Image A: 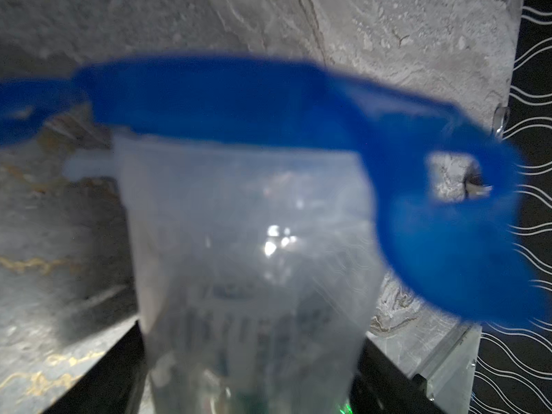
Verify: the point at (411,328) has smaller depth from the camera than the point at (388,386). no
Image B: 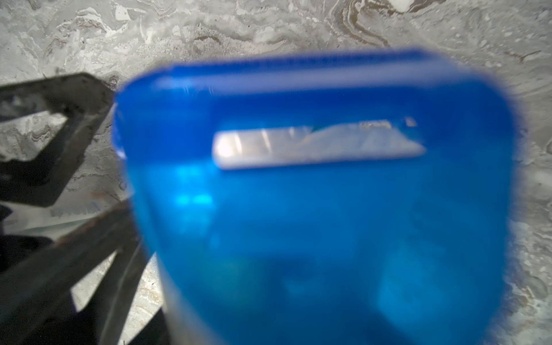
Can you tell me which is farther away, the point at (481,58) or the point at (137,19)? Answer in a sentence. The more distant is the point at (137,19).
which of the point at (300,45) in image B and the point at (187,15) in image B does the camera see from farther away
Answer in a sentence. The point at (187,15) in image B is further.
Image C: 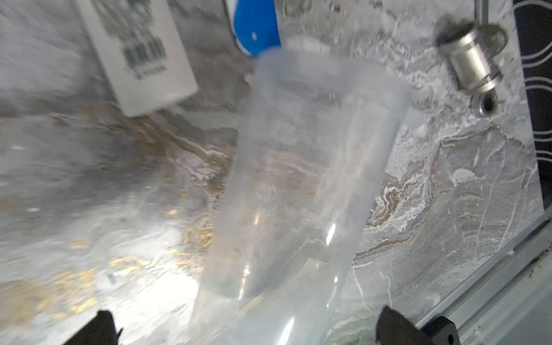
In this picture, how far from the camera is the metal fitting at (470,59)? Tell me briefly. Somewhere near 21.7 centimetres.
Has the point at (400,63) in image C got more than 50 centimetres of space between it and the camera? no
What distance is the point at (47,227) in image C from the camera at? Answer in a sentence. The camera is 13.4 centimetres from the point at (47,227) in image C.
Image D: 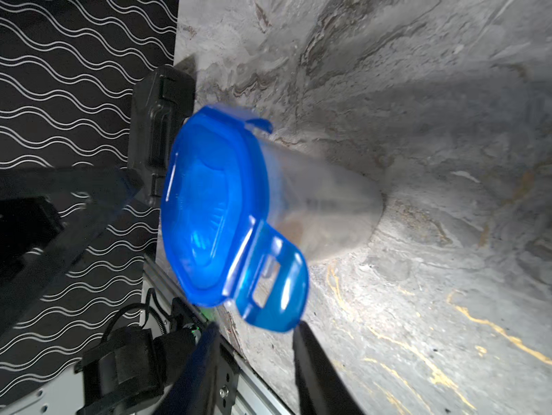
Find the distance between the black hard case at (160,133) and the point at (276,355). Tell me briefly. Around 37.5 centimetres, point to point.
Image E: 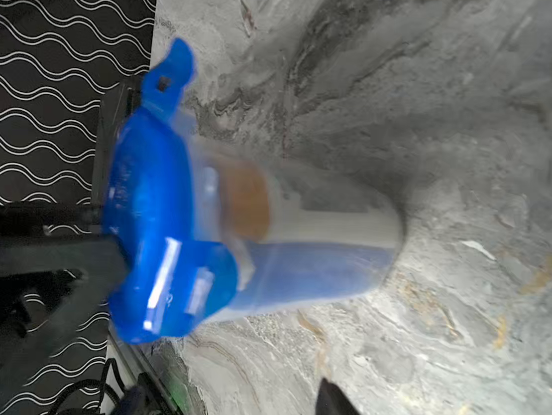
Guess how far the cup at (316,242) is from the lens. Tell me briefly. 14.7 centimetres from the camera.
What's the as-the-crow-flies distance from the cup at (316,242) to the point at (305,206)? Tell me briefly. About 1.5 centimetres, straight-line.
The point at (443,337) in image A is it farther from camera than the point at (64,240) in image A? yes
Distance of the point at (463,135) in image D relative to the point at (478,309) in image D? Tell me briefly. Just about 10.2 centimetres.
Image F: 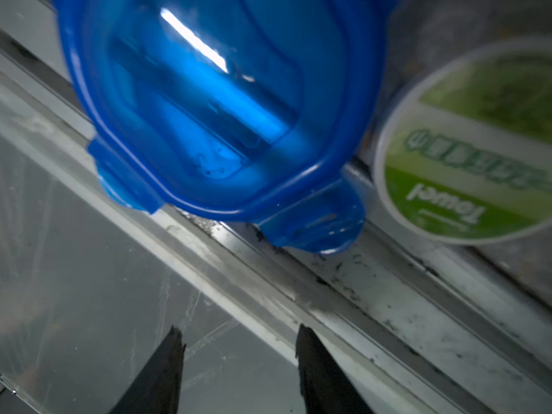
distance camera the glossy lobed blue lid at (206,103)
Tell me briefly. About 7.3 centimetres.
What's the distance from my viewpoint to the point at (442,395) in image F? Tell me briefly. Depth: 11.6 centimetres.
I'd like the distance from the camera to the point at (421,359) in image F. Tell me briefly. Depth: 11.1 centimetres.
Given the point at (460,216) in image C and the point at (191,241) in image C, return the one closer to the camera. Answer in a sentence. The point at (191,241) in image C is closest.
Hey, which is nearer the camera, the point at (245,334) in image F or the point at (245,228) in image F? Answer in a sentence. The point at (245,228) in image F is nearer the lens.
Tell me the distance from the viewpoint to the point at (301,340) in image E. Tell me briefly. Close to 24.5 centimetres.
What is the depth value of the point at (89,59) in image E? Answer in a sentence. The depth is 54.3 centimetres.
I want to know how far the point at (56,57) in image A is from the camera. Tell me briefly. Roughly 6.9 centimetres.
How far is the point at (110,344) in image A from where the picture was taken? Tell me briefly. Roughly 9.7 centimetres from the viewpoint.
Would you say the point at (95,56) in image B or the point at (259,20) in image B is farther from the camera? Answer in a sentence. The point at (95,56) in image B is the farther one.
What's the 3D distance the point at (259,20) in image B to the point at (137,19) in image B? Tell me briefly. Close to 18.9 centimetres.
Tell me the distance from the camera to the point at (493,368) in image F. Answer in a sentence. It's roughly 10.5 centimetres from the lens.
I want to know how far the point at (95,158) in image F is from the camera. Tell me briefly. 8.0 centimetres from the camera.
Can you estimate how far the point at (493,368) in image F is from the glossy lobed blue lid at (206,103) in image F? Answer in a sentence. They're about 13.8 centimetres apart.
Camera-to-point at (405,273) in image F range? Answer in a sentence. It's roughly 9.6 centimetres from the lens.
